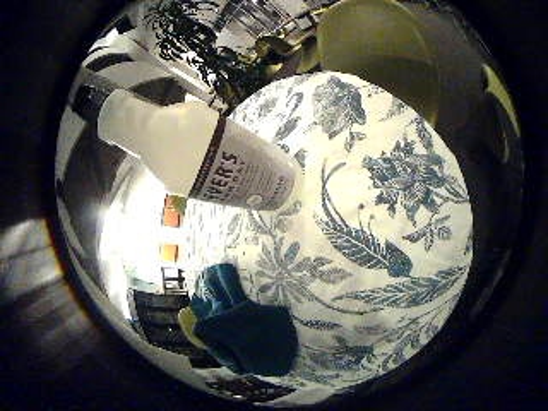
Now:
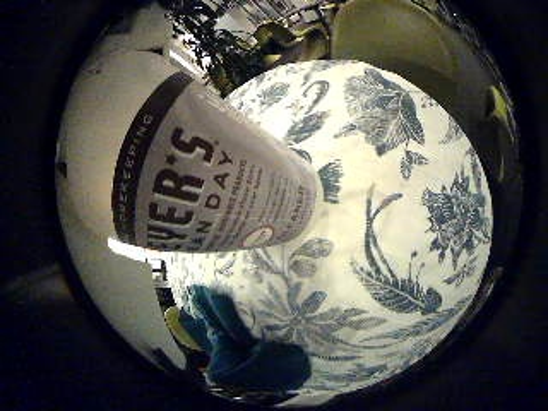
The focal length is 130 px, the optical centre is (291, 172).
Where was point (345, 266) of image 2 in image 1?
[311, 219]
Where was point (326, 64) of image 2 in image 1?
[303, 78]
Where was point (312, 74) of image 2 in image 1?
[293, 88]
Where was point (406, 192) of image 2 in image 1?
[349, 161]
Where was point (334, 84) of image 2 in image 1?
[306, 94]
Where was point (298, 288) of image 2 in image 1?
[281, 242]
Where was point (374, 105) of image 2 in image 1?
[330, 104]
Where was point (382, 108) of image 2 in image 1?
[336, 106]
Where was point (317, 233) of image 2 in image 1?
[293, 198]
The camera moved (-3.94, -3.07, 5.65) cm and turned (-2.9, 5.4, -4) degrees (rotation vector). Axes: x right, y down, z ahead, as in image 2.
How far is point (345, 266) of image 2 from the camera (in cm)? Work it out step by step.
Same point in image 1: (311, 219)
Lens distortion: too large to triangulate
Depth by eye ≈ 8.6 cm
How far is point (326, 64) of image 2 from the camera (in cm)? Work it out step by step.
Same point in image 1: (303, 78)
Lens distortion: too large to triangulate
Depth by eye ≈ 16.8 cm
